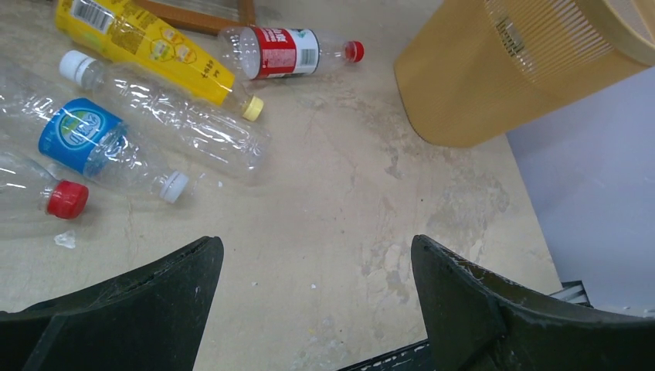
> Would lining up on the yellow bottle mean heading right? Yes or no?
No
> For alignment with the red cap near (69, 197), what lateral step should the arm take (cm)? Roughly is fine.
21 centimetres left
